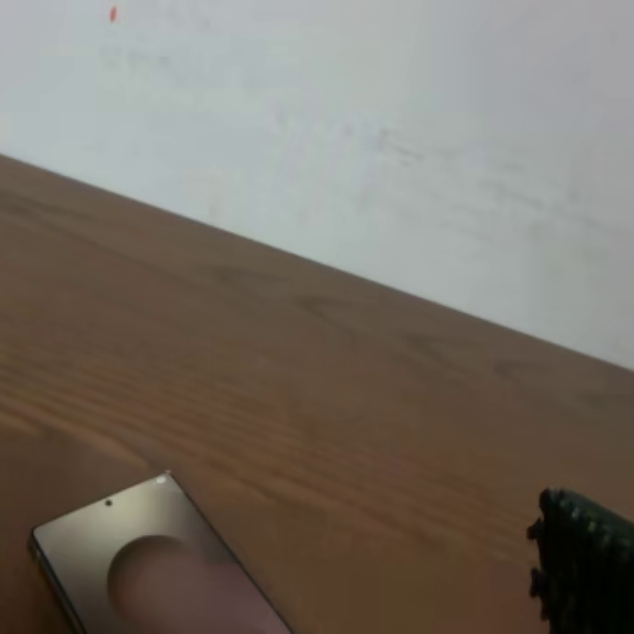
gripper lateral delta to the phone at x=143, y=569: left by 5.7 cm
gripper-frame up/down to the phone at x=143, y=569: down by 14.2 cm
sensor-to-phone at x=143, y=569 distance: 25.6 cm
